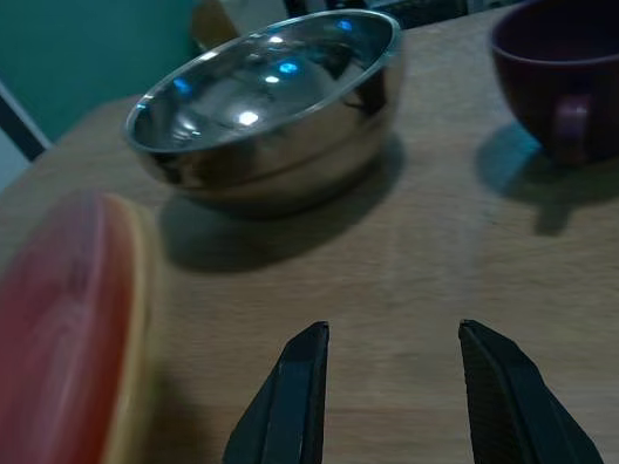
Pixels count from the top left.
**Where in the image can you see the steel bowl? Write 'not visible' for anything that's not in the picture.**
267,104

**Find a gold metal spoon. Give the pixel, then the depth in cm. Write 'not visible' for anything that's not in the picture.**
not visible

